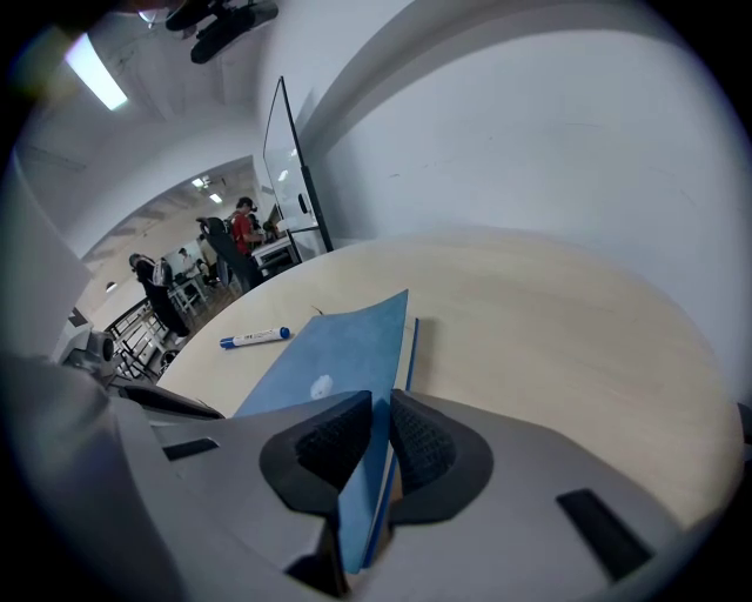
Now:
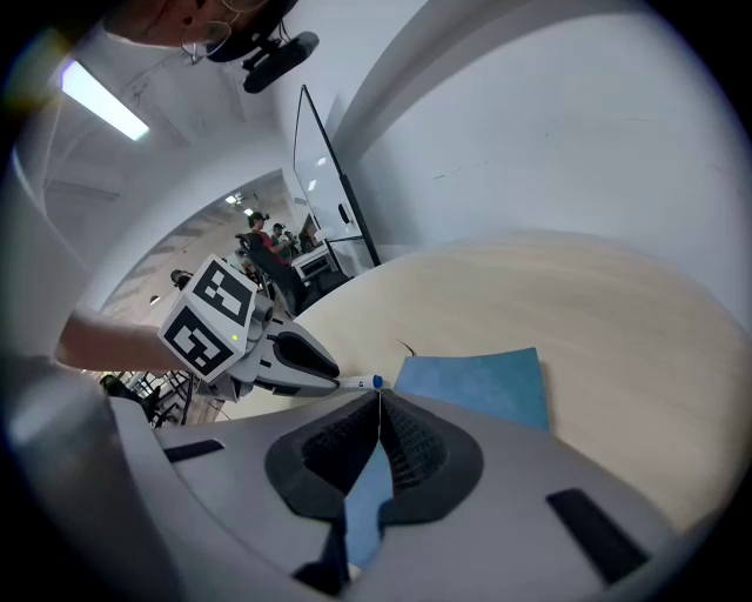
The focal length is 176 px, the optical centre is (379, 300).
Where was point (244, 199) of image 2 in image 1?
[212, 183]
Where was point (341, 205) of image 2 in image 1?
[300, 195]
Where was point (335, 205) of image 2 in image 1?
[296, 195]
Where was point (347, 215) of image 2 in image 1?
[305, 205]
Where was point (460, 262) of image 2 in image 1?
[394, 249]
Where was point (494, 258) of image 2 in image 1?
[425, 245]
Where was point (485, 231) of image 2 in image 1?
[432, 227]
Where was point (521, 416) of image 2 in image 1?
[385, 355]
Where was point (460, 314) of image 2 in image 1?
[372, 285]
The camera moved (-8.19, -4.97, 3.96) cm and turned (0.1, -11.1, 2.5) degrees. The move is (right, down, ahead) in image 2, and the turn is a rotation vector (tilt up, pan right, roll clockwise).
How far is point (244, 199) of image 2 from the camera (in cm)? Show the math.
Same point in image 1: (212, 183)
Lens distortion: too large to triangulate
Estimated depth: about 371.1 cm
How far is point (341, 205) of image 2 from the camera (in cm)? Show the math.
Same point in image 1: (300, 195)
Lens distortion: too large to triangulate
Estimated depth: about 95.1 cm
